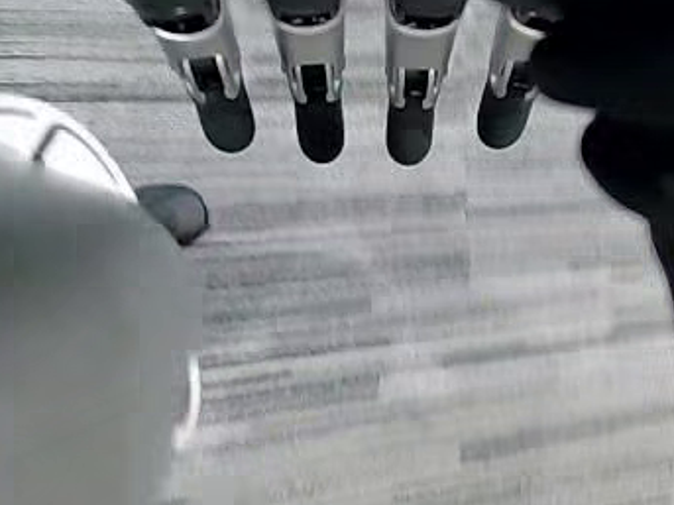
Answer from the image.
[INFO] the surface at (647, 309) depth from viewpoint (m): 0.783
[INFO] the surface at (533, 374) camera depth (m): 0.752
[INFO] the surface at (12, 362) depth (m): 0.151
